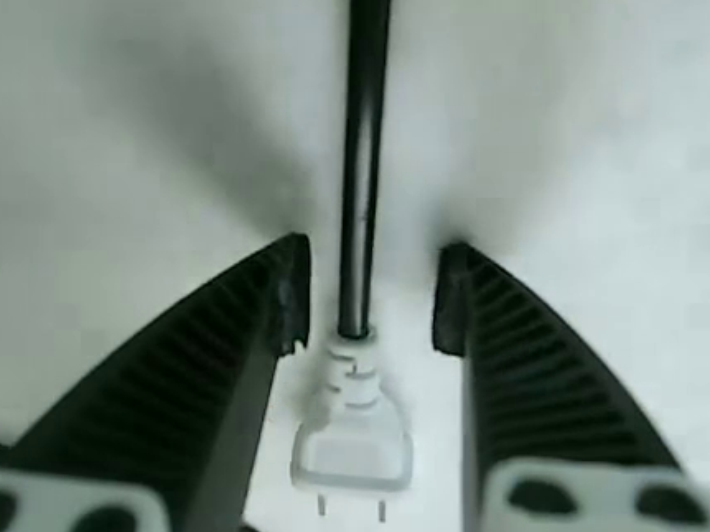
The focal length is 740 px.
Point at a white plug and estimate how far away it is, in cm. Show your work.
Pixel: (353, 447)
Edges: (306, 418), (404, 428)
Size in pixels = sqrt((404 - 306)**2 + (428 - 418)**2) = 99 px
Actual size ~ 1.8 cm
Depth = focal length * actual size / size in pixels = 740 * 1.8 / 99 = 13.5 cm
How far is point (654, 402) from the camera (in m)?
0.131
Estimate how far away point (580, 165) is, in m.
0.103
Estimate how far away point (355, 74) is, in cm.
9.8
